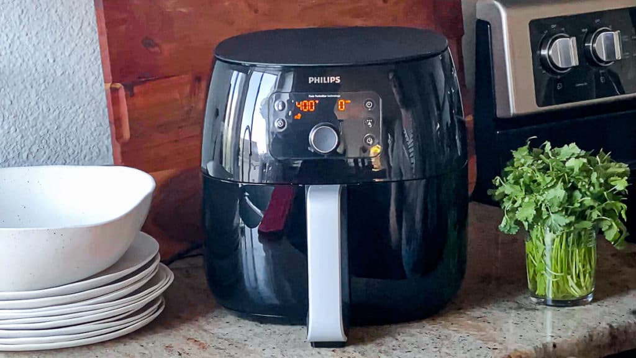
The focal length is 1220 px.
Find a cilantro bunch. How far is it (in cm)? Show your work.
Pixel: (563, 191)
Edge pixels: (493, 182), (624, 199)
Apparent size = √((624 - 493)² + (199 - 182)²) = 132 px
True size ≈ 15.5 cm
Distance from the camera = focal length · true size / apparent size = 1220 · 15.5 / 132 = 143.3 cm
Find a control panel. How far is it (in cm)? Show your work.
Pixel: (324, 125)
Edge pixels: (269, 125), (380, 124)
Apparent size = √((380 - 269)² + (125 - 124)²) = 111 px
True size ≈ 12.3 cm
Distance from the camera = focal length · true size / apparent size = 1220 · 12.3 / 111 = 135.2 cm
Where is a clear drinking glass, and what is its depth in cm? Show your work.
Pixel: (561, 266)
Edge pixels: (558, 233), (564, 306)
Apparent size = √((564 - 558)² + (306 - 233)²) = 73 px
True size ≈ 8.7 cm
Distance from the camera = focal length · true size / apparent size = 1220 · 8.7 / 73 = 145.4 cm
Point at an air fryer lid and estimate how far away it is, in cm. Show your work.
Pixel: (331, 46)
Edge pixels: (217, 50), (448, 44)
Apparent size = √((448 - 217)² + (50 - 44)²) = 231 px
True size ≈ 27.0 cm
Distance from the camera = focal length · true size / apparent size = 1220 · 27.0 / 231 = 142.6 cm
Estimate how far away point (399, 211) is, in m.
1.39
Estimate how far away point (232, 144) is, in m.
1.39
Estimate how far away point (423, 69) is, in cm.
137.4
